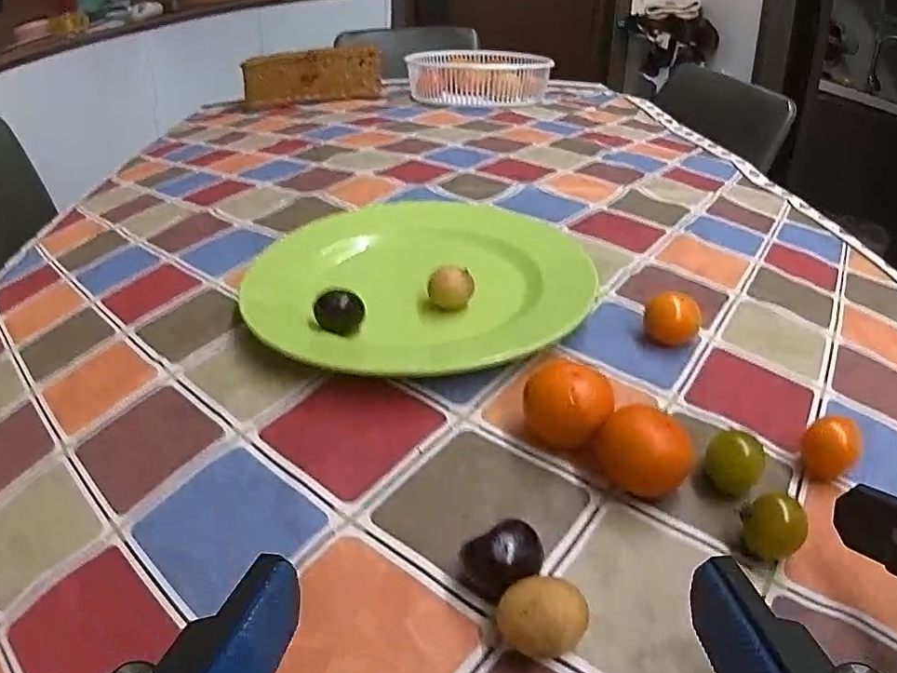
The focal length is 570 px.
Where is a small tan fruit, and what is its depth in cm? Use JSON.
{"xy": [540, 613], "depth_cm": 16.9}
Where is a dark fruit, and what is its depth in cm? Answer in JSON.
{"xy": [503, 555], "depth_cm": 18.7}
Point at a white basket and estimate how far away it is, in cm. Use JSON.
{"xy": [447, 75], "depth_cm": 80.2}
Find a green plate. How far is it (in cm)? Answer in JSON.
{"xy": [535, 277], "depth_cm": 35.9}
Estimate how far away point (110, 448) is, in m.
0.240
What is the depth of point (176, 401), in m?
0.268
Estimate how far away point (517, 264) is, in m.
0.375
